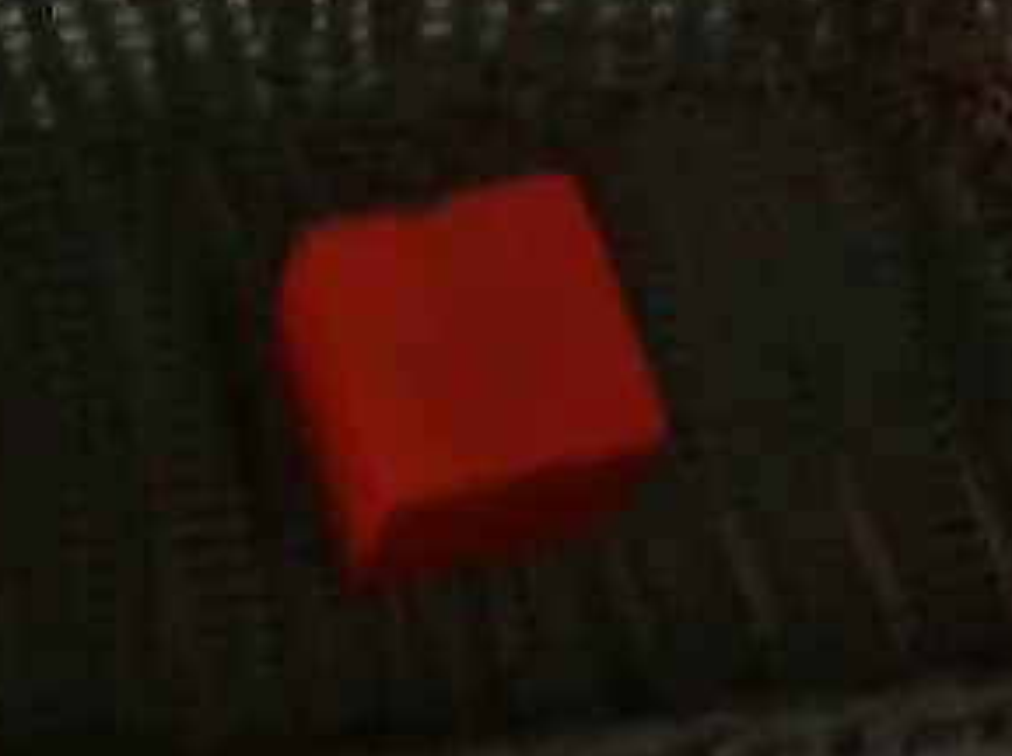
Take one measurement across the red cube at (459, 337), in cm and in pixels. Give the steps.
Real span ≈ 6.2 cm
Endpoints: (422, 208), (521, 548)
Span in the image = √((521 − 422)² + (548 − 208)²) = 354 px
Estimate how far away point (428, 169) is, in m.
0.419
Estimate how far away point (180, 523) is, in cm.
37.9
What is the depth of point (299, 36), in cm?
40.6
